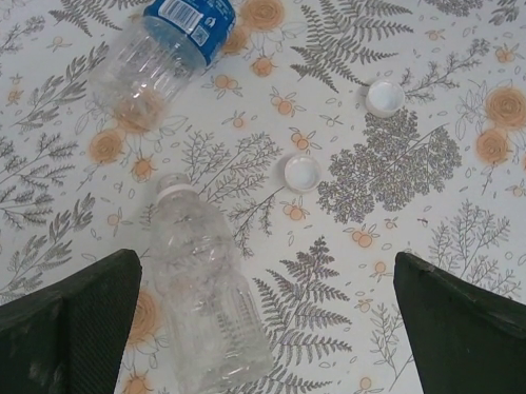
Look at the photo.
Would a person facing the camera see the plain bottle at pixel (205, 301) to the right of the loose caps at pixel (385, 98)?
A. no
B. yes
B.

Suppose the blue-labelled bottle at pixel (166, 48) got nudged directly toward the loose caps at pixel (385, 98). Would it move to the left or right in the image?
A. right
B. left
A.

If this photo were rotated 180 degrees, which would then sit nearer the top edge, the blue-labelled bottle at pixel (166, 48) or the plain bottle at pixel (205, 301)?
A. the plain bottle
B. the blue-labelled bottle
A.

